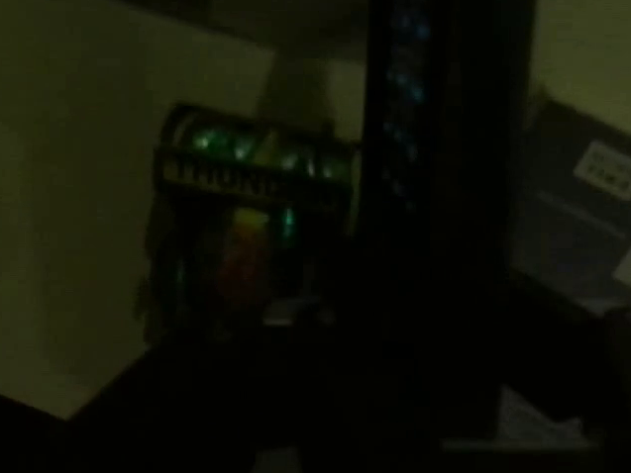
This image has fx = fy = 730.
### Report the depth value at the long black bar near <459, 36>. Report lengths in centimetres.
11.1 cm

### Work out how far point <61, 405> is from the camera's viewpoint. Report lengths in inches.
11.1 in

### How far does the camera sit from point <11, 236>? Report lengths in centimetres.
25.7 cm

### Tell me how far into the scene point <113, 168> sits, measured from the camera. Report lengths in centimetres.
24.1 cm

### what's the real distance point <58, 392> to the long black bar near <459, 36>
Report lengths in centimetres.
22.7 cm

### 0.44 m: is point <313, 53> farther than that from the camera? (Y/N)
N

